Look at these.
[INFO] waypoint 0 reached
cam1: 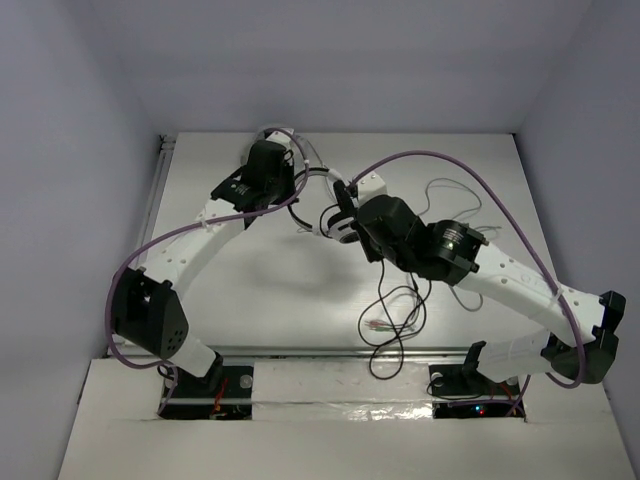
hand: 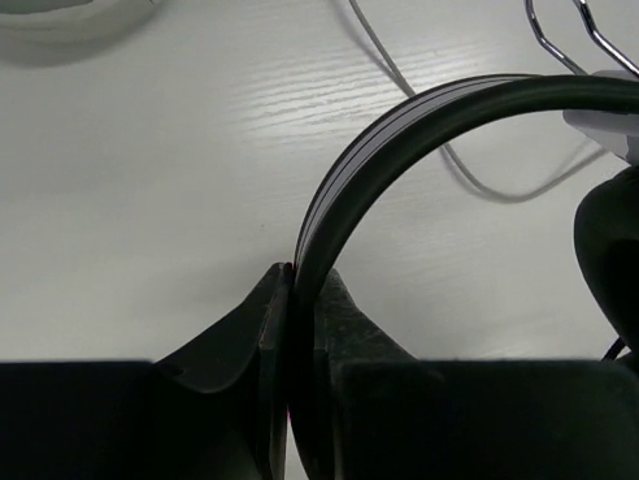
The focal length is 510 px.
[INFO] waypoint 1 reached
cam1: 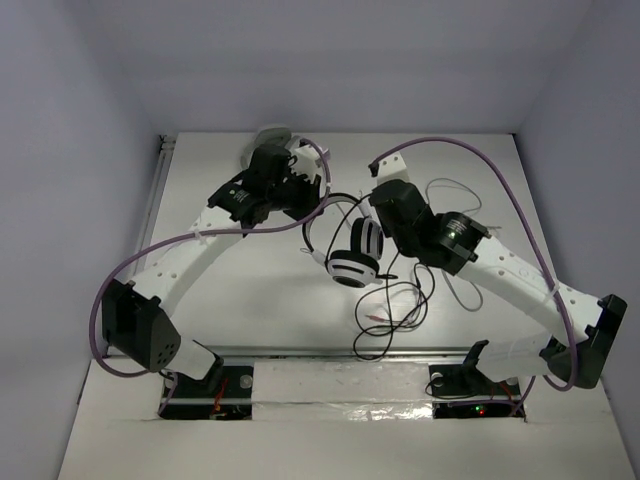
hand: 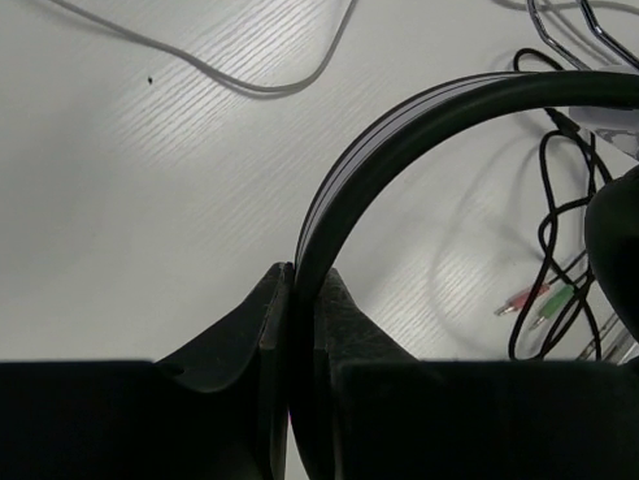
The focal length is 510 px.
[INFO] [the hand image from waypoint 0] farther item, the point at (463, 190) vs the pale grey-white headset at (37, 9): The point at (463, 190).
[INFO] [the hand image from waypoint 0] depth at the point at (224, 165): 33 cm.
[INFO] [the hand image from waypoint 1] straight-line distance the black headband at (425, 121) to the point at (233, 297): 27 cm.
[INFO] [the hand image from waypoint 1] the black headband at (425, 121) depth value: 11 cm.
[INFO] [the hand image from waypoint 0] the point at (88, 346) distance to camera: 32 cm.
